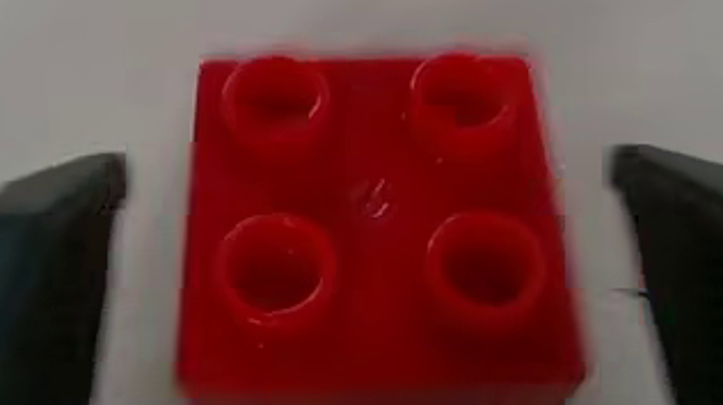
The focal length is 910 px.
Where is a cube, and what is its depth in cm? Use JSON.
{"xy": [380, 261], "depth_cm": 8.1}
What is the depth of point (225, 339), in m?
0.075
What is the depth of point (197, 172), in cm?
8.6
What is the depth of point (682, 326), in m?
0.088
